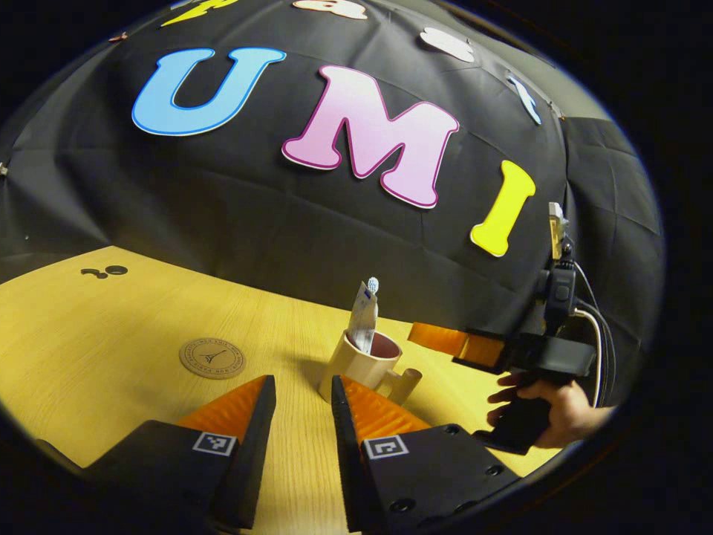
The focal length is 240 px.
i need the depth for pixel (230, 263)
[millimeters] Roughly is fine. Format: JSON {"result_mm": 509}
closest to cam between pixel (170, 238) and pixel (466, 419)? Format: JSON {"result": "pixel (466, 419)"}
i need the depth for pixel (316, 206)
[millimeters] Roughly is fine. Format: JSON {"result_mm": 468}
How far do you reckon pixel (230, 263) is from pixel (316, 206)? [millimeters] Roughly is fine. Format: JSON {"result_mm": 257}
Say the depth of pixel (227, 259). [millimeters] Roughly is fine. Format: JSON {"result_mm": 501}
